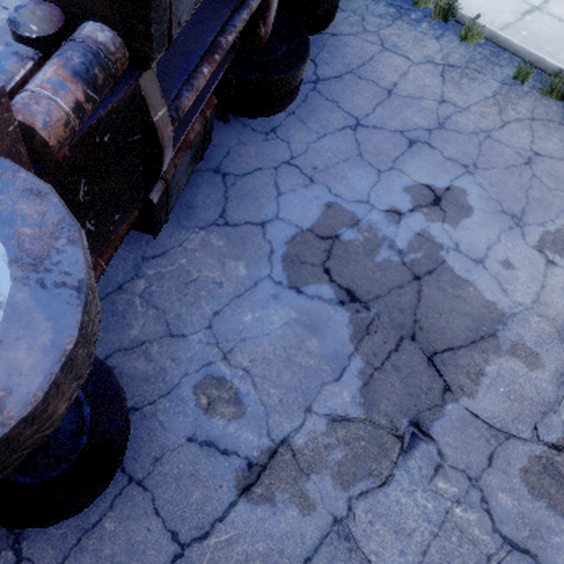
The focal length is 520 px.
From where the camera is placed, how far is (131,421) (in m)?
4.19

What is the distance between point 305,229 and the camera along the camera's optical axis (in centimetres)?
512

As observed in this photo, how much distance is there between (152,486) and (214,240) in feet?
7.20

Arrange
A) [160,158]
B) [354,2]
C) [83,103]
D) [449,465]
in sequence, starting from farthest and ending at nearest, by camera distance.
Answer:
[354,2], [449,465], [160,158], [83,103]

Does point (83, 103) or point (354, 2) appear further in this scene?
point (354, 2)

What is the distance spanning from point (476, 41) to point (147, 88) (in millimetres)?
5079

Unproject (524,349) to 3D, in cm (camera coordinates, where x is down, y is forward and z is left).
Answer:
(53, 459, -199)

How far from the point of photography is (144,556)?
3780 millimetres

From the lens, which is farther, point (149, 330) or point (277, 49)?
point (277, 49)

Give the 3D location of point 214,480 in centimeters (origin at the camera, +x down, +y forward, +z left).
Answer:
(145, 403, 52)

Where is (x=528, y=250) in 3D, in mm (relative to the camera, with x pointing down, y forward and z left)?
(-332, 5099, -2304)

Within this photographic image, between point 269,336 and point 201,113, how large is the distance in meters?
2.21

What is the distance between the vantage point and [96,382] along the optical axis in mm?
3956

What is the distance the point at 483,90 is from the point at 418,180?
168 centimetres

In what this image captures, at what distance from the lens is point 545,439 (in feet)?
14.0

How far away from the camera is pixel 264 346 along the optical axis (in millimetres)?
4536

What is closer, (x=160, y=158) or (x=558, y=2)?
(x=160, y=158)

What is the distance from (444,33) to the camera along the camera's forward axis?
6.64 metres

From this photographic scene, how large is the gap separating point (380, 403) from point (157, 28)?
3.19 metres

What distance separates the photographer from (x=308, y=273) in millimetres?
4888

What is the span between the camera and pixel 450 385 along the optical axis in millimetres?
4415

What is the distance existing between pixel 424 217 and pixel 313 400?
2.15 meters

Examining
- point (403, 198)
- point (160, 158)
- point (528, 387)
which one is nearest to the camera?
point (160, 158)
